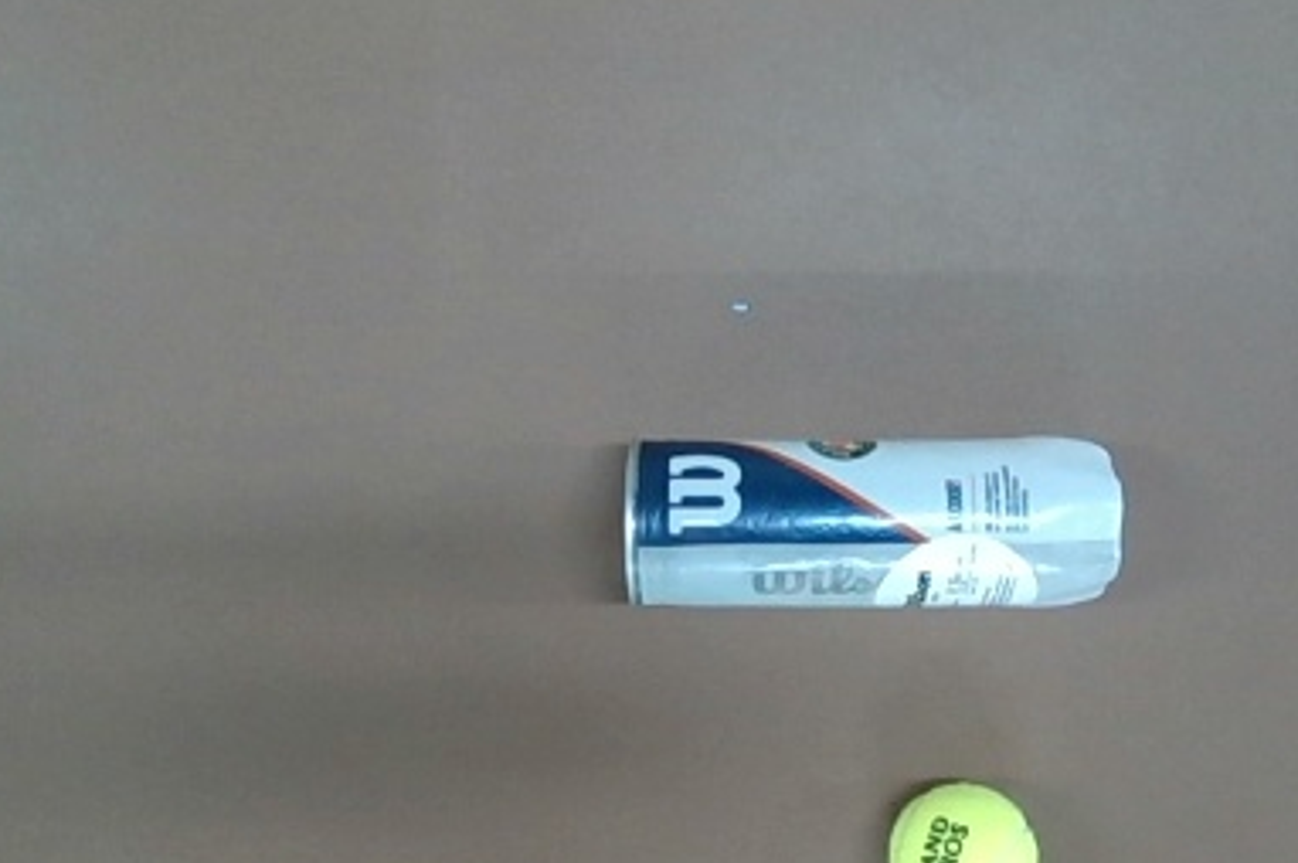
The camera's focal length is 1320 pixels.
<question>Viewed in portrait after an anticlockwise quarter-turn, does the tennis ball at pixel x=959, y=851 lie toward the bottom or top?</question>
<answer>Top.</answer>
<question>To push the tennis ball off the nearer of the photo's left and right edges, which side of it do I poke, right or left?</question>
<answer>Left.</answer>
